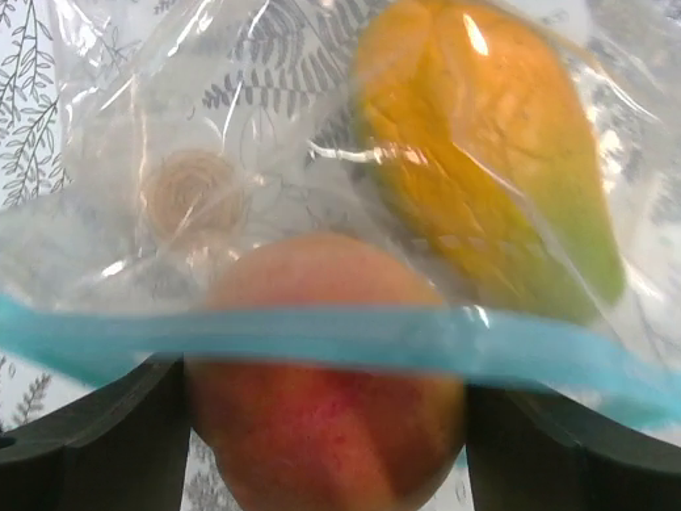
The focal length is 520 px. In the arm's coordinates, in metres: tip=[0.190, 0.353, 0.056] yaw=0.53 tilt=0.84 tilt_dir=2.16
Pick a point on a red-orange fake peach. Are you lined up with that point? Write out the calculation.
Red-orange fake peach: pixel (326, 423)
Going straight down, the gripper lands at: (332, 350)
Error right in the image ≈ 0.002 m
Error up in the image ≈ -0.008 m
Image right, in the arm's axes = (cos(yaw), sin(yaw)) = (cos(0.53), sin(0.53)) = (0.863, 0.506)
Image up, in the arm's axes = (-sin(yaw), cos(yaw)) = (-0.506, 0.863)
Move = error right × image right + error up × image up = 0.002 × (0.863, 0.506) + (-0.008) × (-0.506, 0.863) = (0.006, -0.006) m
Goal = tip + move = (0.190, 0.353) + (0.006, -0.006) = (0.196, 0.347) m
Distance to move = √(0.006² + (-0.006)²) = 0.008 m
Lined up (within 0.02 m)? 0.008 < 0.02, so yes
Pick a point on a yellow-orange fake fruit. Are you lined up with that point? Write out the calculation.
Yellow-orange fake fruit: pixel (482, 172)
Going straight down, the gripper lands at: (332, 350)
Error right in the image ≈ 0.040 m
Error up in the image ≈ 0.049 m
Image right, in the arm's axes = (cos(yaw), sin(yaw)) = (cos(0.53), sin(0.53)) = (0.863, 0.506)
Image up, in the arm's axes = (-sin(yaw), cos(yaw)) = (-0.506, 0.863)
Move = error right × image right + error up × image up = 0.040 × (0.863, 0.506) + 0.049 × (-0.506, 0.863) = (0.010, 0.063) m
Goal = tip + move = (0.190, 0.353) + (0.010, 0.063) = (0.200, 0.416) m
Distance to move = √(0.010² + 0.063²) = 0.064 m
Lined up (within 0.02 m)? 0.064 ≥ 0.02, so no
